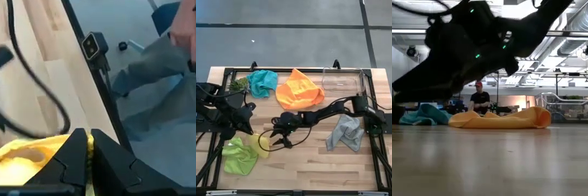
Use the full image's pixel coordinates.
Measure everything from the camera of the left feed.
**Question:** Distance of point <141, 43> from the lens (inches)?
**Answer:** 70.4in.

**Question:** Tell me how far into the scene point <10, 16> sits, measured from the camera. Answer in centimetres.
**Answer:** 46.4cm.

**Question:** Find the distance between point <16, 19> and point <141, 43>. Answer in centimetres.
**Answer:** 142.5cm.

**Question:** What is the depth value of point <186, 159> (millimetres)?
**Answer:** 1541mm.

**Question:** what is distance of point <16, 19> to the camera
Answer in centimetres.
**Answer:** 46.9cm.

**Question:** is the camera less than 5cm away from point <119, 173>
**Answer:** No.

